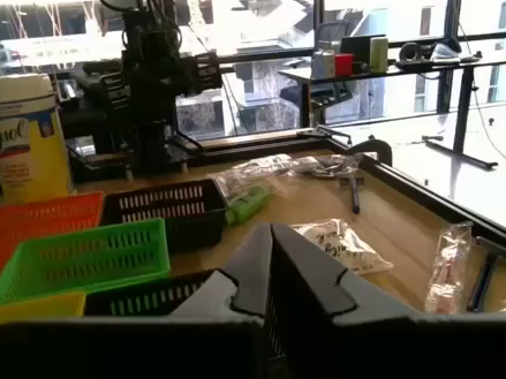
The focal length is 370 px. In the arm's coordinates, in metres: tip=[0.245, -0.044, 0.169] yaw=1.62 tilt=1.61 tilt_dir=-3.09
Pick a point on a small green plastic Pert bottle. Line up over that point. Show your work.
Small green plastic Pert bottle: at (248, 204)
Going straight down, the gripper lands: below the image
Gap right in the image ~ -0.012 m
Gap up in the image ~ 0.385 m
Image right, in the arm's axes = (cos(yaw), sin(yaw)) = (cos(1.62), sin(1.62)) = (-0.049, 0.999)
Image up, in the arm's axes = (-sin(yaw), cos(yaw)) = (-0.999, -0.049)
Move = gap right * image right + gap up * image up = -0.012 * (-0.049, 0.999) + 0.385 * (-0.999, -0.049) = (-0.384, -0.031) m
New position = tip + move = (0.245, -0.044) + (-0.384, -0.031) = (-0.139, -0.075) m
Distance to move = sqrt((-0.384)**2 + (-0.031)**2) = 0.385 m
Lined up already (within 0.02 m)? 0.385 >= 0.02, so no
